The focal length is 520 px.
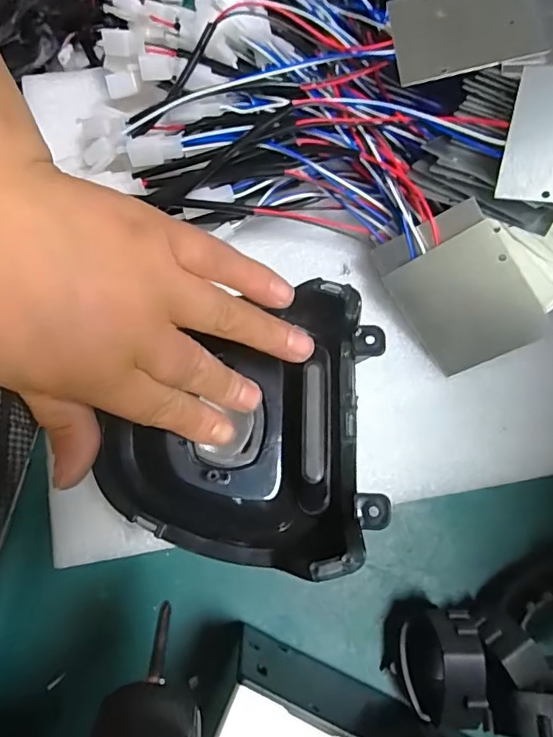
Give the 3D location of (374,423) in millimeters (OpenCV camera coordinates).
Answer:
(53, 29, 288)

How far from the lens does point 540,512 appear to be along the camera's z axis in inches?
11.58

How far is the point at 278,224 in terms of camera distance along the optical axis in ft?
1.03

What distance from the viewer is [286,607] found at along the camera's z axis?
278 millimetres

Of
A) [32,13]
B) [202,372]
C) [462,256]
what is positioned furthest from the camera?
[32,13]

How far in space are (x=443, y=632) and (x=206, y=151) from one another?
26.7 centimetres

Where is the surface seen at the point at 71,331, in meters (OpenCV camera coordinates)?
(-0.073, -0.014, 0.181)

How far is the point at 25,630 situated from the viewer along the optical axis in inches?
10.65

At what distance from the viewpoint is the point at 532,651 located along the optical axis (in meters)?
0.25

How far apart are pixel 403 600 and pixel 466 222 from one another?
20.0 cm

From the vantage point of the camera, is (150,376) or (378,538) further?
(378,538)

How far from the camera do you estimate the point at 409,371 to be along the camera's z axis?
29.9 cm

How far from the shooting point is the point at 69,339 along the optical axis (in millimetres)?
182

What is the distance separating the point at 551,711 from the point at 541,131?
255 mm

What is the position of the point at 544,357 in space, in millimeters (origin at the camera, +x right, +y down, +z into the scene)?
(155, -7, 307)

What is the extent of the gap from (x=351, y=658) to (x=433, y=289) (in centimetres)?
19.8

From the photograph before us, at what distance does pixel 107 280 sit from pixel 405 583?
22.1cm

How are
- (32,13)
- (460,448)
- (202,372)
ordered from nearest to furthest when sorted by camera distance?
(202,372)
(460,448)
(32,13)

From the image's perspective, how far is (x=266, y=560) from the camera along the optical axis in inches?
9.37

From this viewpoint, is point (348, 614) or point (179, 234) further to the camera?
point (348, 614)

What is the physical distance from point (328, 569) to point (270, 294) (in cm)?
11.6

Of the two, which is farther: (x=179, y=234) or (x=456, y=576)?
(x=456, y=576)

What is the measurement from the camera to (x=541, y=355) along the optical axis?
1.007ft
